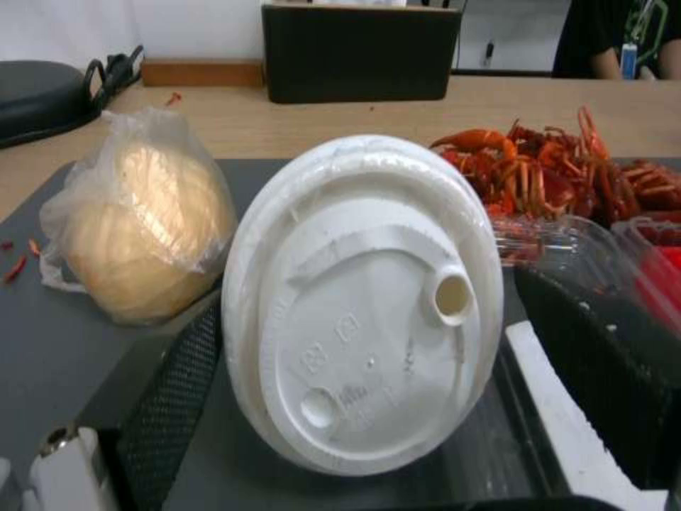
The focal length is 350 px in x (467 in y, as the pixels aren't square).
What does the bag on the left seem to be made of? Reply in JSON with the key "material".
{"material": "clear plastic"}

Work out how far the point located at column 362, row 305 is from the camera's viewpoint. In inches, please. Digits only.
3.6

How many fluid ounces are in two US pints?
Two US pints are 32 US fluid ounces.

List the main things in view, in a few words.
Lidded cup, bagged bun, crayfish shells, black box, clear plastic container

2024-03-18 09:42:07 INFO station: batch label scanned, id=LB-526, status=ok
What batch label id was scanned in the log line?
LB-526

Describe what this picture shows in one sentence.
A gripper's dark fingers are on either side of a white plastic-lidded cup over a table, with a round bread-like item in a clear bag on the left and a pile of red crayfish shells on the right.

